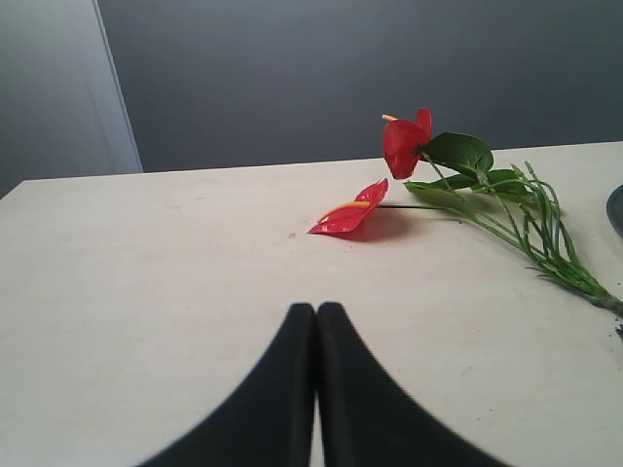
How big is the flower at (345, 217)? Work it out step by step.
True span ≈ 8.8 cm
Edge pixels: (320, 234), (386, 192)
Apparent span = sqrt((386 - 320)^2 + (234 - 192)^2) = 78 px
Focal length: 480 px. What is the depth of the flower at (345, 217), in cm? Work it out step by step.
Depth = focal length * true span / apparent span = 480 * 8.8 / 78 = 54.2 cm
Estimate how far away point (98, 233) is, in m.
0.575
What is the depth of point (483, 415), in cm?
32.2
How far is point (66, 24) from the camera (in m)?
0.977
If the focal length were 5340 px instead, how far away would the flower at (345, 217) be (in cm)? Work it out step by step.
Depth = focal length * true span / apparent span = 5340 * 8.8 / 78 = 602.5 cm
